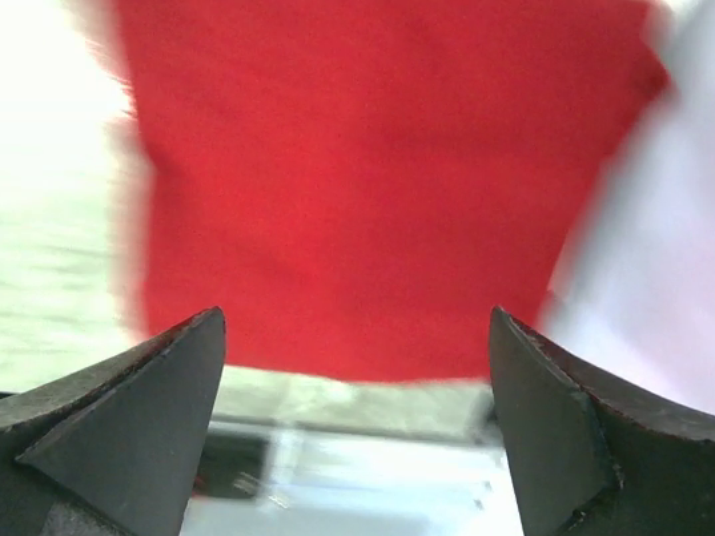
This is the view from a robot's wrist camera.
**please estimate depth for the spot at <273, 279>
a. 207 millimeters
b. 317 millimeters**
b

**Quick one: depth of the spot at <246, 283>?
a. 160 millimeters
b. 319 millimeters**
b

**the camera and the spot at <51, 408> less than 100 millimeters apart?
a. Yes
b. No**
a

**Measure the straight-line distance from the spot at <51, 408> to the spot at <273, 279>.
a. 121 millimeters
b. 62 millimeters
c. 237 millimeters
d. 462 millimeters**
c

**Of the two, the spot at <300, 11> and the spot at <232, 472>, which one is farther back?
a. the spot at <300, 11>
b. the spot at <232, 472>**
b

